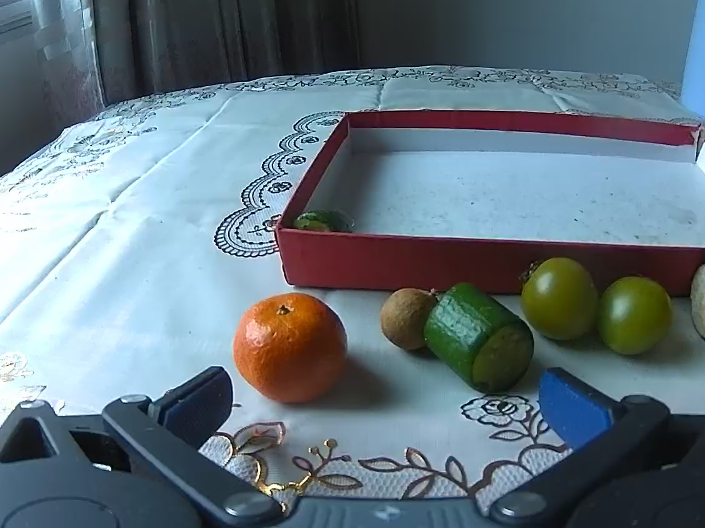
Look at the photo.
In image coordinates where x increases rightward, what sign, negative or positive, does the horizontal displacement from the tangerine near [289, 346] to the longan have?

Positive.

Suppose the red tray near [462, 262] gets nudged to the left in the picture; would it end up more centred?

Yes.

On a mirror-reversed display of this view, which side of the longan would the tangerine near [289, 346] show up on, left or right?

Right.

